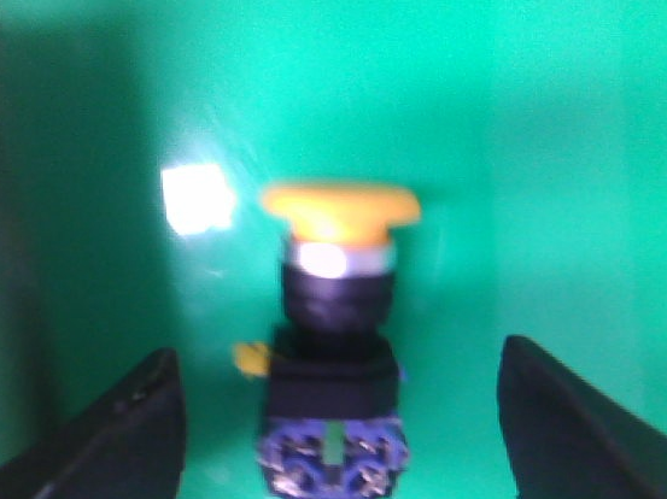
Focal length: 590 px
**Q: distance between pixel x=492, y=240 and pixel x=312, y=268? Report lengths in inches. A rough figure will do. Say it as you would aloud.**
two inches

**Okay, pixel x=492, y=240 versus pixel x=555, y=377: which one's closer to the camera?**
pixel x=555, y=377

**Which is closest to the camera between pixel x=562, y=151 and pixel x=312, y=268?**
pixel x=312, y=268

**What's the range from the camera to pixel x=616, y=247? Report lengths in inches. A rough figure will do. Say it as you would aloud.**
seven inches

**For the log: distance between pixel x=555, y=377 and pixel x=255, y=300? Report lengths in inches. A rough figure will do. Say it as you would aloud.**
three inches

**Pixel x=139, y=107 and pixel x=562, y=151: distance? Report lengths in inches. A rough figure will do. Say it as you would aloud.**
five inches

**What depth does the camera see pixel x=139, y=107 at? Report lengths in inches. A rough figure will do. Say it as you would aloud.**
six inches

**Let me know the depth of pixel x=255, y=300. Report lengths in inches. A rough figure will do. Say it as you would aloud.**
six inches

